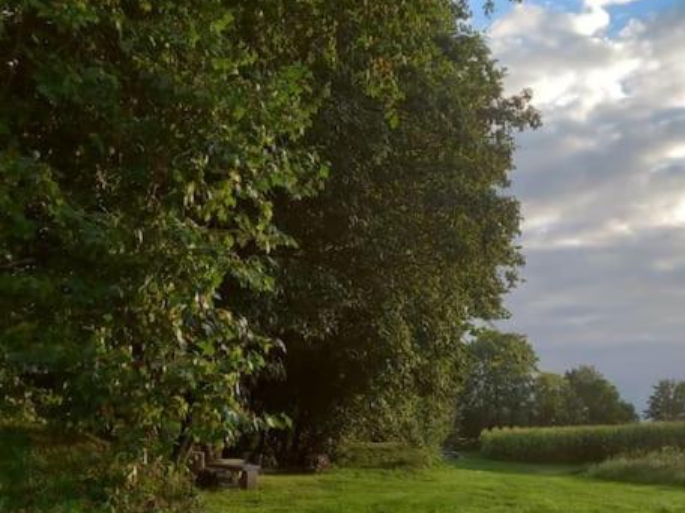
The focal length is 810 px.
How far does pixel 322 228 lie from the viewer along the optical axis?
1526 centimetres

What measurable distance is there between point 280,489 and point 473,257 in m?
6.22

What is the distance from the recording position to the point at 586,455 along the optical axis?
4338 centimetres

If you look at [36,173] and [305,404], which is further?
[305,404]

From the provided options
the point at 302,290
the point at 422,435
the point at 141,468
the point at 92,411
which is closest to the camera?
the point at 92,411

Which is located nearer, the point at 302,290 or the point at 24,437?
the point at 24,437

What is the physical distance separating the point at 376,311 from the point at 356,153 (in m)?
3.14

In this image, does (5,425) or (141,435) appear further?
(5,425)

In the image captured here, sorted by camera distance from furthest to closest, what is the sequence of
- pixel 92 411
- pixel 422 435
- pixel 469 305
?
pixel 422 435, pixel 469 305, pixel 92 411

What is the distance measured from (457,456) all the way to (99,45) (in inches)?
1726

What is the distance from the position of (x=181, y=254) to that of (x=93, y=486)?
238 centimetres

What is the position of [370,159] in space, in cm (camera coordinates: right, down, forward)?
(52, -176, 1502)

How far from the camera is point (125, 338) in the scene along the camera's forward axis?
6.76 m

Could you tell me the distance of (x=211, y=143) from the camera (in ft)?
23.3

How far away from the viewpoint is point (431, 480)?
60.5 feet

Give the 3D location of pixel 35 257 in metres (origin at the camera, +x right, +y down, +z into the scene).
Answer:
(-2.86, 0.02, 7.71)

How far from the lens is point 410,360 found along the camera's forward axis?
16.9 metres

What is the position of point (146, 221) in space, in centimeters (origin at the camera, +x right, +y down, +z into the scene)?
(-165, -29, 697)

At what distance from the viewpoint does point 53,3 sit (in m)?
6.82

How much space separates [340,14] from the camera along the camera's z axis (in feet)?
33.2

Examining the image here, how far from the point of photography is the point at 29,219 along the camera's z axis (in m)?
6.77

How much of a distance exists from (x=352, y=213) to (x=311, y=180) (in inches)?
196

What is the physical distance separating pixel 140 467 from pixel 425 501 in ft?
21.8
